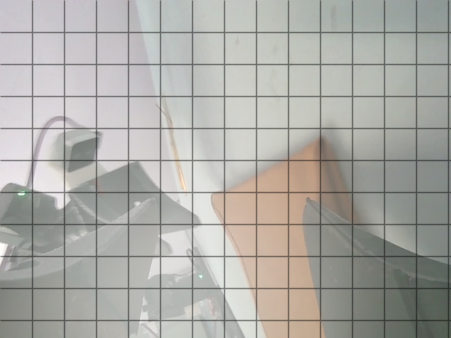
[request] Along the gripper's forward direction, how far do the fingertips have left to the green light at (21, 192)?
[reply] 11.9 cm
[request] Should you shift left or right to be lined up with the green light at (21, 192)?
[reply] Left
